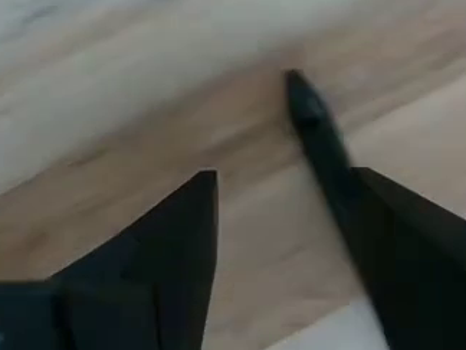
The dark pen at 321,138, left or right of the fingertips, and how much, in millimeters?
Roughly 11 mm right.

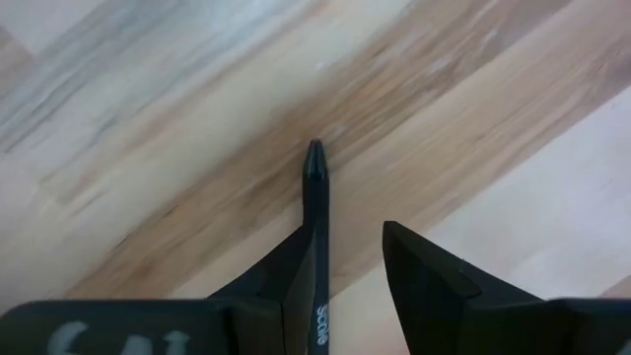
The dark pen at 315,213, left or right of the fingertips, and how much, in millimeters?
Roughly 11 mm left.

